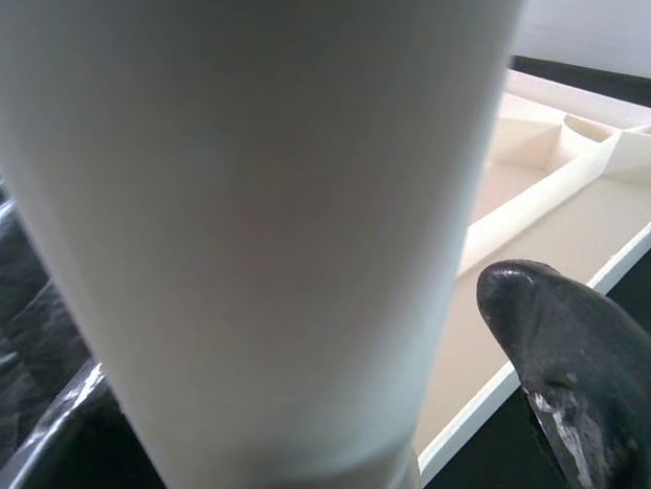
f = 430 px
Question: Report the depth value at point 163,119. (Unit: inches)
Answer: 2 inches or so.

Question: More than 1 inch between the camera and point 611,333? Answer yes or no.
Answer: Yes.

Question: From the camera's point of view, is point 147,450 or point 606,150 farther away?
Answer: Point 606,150 is the more distant one.

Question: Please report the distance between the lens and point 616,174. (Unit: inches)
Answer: It's roughly 13 inches from the lens.

